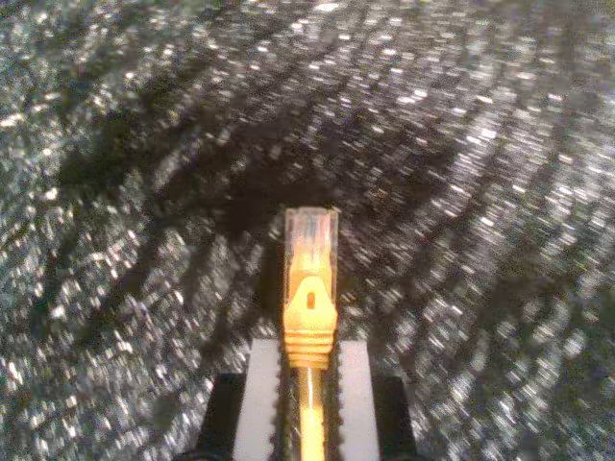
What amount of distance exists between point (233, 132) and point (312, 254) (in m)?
0.033

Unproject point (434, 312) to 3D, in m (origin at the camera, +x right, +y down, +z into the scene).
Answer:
(0.034, 0.024, 0.165)

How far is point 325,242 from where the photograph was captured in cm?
13.5

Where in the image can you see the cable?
(308,288)

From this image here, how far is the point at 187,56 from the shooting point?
0.411ft

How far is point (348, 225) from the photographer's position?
5.87 inches

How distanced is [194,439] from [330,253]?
0.074 m

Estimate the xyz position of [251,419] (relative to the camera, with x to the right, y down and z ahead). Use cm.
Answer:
(-1.2, 3.6, 11.2)

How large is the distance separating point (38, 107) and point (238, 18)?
0.150 ft

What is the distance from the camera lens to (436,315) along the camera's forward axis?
0.165 m

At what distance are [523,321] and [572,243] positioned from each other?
0.087 feet

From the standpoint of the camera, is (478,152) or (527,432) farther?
(527,432)

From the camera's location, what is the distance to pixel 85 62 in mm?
122

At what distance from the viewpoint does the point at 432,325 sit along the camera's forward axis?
16.6cm

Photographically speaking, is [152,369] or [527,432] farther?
[527,432]

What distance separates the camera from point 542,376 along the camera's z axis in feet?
0.596

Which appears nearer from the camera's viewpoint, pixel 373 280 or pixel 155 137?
pixel 155 137

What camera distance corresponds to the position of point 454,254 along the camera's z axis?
0.158 meters
